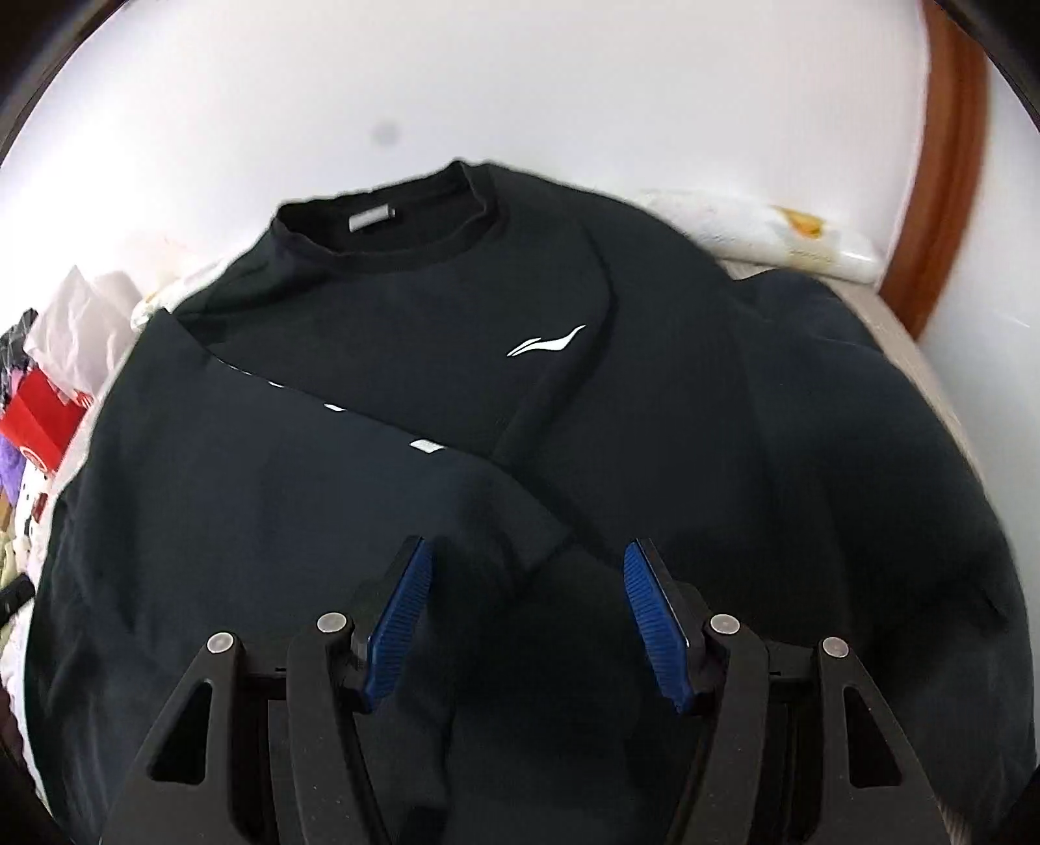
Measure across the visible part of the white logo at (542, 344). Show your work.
Real size ~ 3.6 cm
Endpoints: (507, 354), (573, 337)
Size in the image = sqrt((573 - 507)**2 + (354 - 337)**2) = 68 px
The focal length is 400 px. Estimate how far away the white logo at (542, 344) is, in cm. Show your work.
Distance = focal length * real size / size in the image = 400 * 3.6 / 68 = 21.2 cm
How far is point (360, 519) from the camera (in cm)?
14.3
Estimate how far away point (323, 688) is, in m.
0.05
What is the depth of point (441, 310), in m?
0.23
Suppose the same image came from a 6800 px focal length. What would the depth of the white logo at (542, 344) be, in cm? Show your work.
Distance = focal length * real size / size in the image = 6800 * 3.6 / 68 = 360.0 cm
